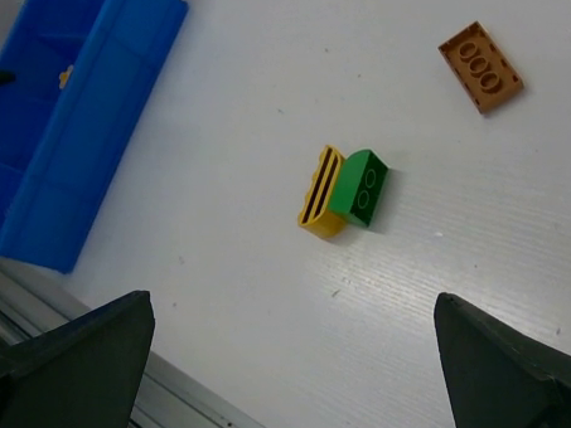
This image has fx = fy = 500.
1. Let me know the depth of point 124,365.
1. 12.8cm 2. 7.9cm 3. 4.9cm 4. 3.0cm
1
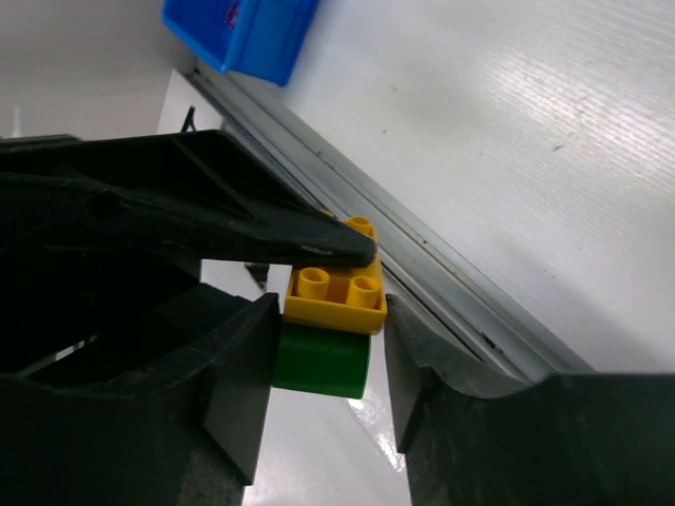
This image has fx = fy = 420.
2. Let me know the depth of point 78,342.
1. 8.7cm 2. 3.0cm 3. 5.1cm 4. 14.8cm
4
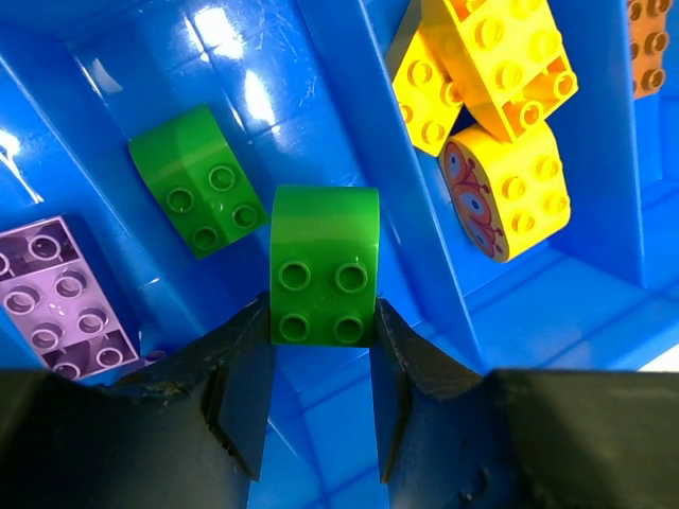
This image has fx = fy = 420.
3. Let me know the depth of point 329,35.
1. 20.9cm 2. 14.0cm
2
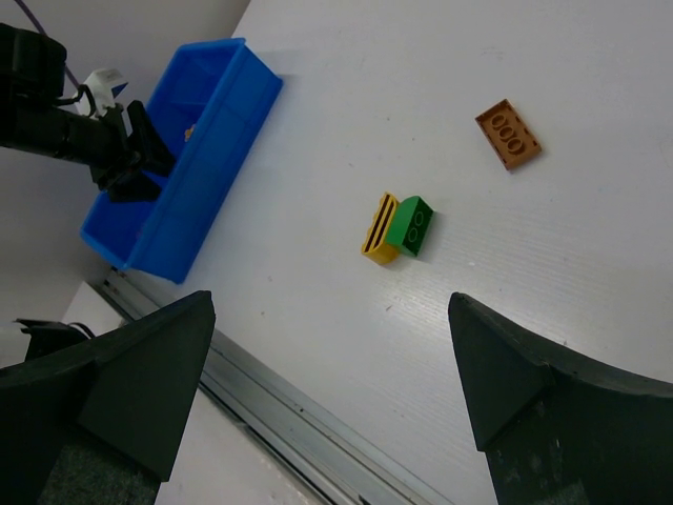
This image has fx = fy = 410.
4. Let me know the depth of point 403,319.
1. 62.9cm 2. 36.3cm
2
